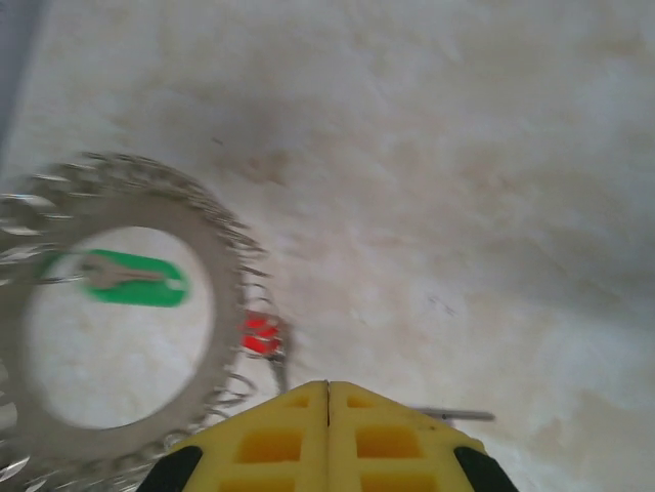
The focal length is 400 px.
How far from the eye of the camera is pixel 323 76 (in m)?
0.286

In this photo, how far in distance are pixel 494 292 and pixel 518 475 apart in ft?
0.279

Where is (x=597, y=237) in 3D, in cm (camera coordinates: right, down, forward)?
(12.5, -0.6, 18.4)

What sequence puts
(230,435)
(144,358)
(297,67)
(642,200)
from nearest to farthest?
(230,435)
(642,200)
(297,67)
(144,358)

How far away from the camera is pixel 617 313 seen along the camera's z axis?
17.6cm

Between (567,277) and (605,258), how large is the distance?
0.057 ft

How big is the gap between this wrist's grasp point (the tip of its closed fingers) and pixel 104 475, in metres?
0.116

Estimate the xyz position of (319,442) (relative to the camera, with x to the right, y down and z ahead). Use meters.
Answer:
(-0.001, 0.031, 0.066)

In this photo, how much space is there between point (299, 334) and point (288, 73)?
0.194 meters

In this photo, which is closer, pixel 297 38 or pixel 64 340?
pixel 297 38

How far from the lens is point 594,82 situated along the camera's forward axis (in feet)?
0.641

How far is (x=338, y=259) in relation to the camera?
0.255 meters

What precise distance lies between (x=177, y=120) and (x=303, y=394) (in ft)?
1.140

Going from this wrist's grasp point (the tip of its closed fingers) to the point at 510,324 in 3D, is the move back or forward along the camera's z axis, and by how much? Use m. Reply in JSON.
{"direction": "forward", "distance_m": 0.104}

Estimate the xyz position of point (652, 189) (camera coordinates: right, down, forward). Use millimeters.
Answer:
(144, -27, 177)

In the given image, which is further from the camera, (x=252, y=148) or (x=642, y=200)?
(x=252, y=148)

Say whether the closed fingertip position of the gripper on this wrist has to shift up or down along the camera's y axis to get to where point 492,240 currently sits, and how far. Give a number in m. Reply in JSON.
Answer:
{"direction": "up", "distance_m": 0.040}

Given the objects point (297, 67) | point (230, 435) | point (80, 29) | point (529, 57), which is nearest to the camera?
point (230, 435)

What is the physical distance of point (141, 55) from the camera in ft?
1.381

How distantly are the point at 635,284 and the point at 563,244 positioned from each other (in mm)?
33

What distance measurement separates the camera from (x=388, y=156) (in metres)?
0.248

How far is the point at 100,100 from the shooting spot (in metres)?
0.452

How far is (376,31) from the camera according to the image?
0.880 feet

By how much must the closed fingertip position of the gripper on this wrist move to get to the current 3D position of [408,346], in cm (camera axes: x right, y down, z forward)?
(4.4, 1.8, 12.9)

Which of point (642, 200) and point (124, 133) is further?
point (124, 133)

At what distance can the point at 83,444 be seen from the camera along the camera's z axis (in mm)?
153

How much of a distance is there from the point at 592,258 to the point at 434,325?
8.1cm
